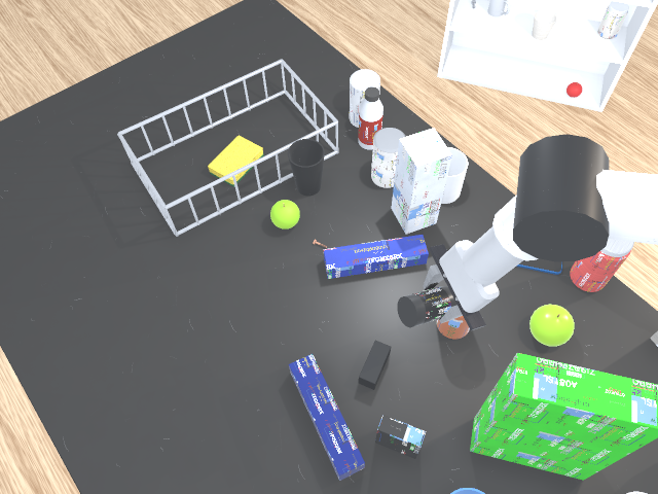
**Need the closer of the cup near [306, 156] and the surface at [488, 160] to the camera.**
The cup near [306, 156] is the nearer one.

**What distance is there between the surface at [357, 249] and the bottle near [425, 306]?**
Straight line: 381 mm.

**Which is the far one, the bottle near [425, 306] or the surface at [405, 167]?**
Probably the surface at [405, 167].

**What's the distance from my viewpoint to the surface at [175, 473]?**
That's 969 mm.

